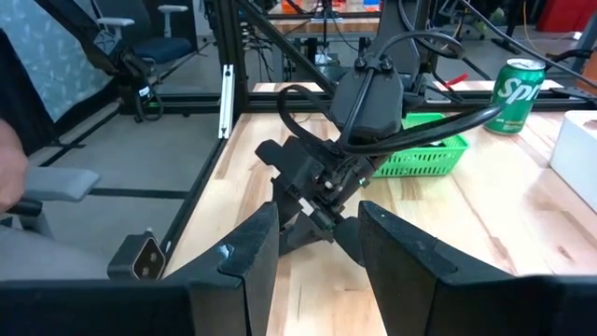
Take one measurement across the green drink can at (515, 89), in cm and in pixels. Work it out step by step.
Real size ≈ 12.6 cm
Opposite edges: (500, 132), (527, 59)
Size in pixels = √((527 − 500)² + (132 − 59)²) = 78 px
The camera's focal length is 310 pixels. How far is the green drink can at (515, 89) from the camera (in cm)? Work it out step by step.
Depth = focal length × real size / size in pixels = 310 × 12.6 / 78 = 50.1 cm
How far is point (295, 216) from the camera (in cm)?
34.5
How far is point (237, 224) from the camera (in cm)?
39.1
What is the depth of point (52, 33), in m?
2.096
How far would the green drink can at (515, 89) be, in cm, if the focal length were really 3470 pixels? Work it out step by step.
Depth = focal length × real size / size in pixels = 3470 × 12.6 / 78 = 560.5 cm
